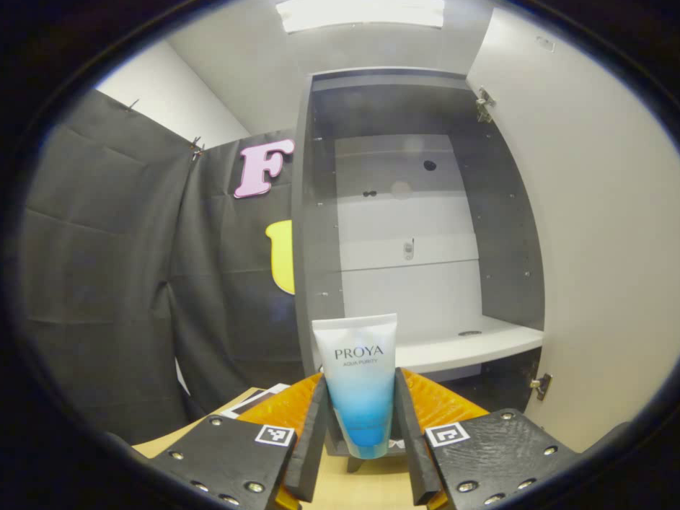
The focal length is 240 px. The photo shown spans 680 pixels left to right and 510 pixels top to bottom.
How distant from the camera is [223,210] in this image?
1038mm

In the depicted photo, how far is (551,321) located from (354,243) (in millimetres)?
524

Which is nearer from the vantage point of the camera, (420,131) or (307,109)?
(307,109)

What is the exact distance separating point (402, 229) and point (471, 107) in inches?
17.95

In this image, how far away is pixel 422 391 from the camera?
0.322ft

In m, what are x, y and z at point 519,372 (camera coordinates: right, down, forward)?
(0.360, 0.273, 0.301)

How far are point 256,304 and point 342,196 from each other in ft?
2.057

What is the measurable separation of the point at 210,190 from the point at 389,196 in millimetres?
981

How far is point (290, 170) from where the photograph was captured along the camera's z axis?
108.0 centimetres

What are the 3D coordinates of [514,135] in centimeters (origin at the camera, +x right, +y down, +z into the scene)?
(31.5, -25.7, 27.8)

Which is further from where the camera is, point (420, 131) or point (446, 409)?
point (420, 131)

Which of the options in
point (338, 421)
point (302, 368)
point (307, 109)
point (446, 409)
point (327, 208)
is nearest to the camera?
point (446, 409)

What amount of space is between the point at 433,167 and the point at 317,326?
2.315 ft

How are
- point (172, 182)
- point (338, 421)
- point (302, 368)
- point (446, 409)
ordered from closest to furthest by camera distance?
point (446, 409), point (338, 421), point (302, 368), point (172, 182)

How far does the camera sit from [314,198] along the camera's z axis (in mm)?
415

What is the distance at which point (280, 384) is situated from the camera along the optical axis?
0.708 meters

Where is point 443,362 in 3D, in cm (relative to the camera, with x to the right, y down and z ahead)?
(14.6, 17.7, 27.5)

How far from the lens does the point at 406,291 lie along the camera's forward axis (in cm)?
59.5

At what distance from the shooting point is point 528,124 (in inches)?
8.90

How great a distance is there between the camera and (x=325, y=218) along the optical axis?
1.616 feet

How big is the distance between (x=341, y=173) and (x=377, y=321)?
2.150 feet

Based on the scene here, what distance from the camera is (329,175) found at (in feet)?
1.862

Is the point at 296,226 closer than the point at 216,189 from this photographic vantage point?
Yes
